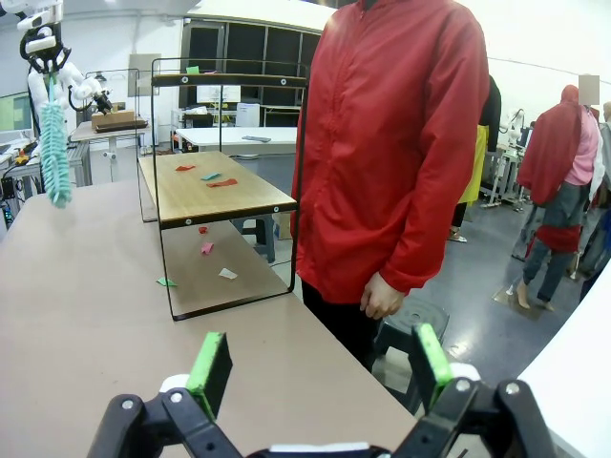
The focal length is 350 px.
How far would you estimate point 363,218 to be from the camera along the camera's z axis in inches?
23.51

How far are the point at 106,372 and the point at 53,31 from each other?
0.79 meters

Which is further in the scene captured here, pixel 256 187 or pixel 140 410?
pixel 256 187

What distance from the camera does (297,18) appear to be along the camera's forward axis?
19.009 feet

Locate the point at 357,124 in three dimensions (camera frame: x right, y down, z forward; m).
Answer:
(0.085, -0.190, 0.541)

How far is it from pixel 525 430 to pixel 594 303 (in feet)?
2.69

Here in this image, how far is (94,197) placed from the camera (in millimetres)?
915

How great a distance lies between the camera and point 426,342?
0.12m

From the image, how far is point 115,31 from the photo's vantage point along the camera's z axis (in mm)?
4569

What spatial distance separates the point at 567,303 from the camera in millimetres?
2036

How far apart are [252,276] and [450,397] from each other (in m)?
0.55

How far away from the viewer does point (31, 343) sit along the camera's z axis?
14.77 inches

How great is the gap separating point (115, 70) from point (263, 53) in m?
2.89

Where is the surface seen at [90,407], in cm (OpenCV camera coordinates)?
(-25.5, 19.8, 31.3)

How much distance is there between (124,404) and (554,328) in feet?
8.03

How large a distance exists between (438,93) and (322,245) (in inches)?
13.43

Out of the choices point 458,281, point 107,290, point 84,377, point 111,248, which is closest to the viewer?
point 84,377

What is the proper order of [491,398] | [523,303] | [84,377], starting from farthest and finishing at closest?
[523,303], [84,377], [491,398]

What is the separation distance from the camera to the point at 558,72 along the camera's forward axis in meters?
3.92

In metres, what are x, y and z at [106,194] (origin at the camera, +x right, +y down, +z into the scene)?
(-0.627, -0.144, 0.947)

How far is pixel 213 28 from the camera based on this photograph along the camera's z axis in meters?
5.52
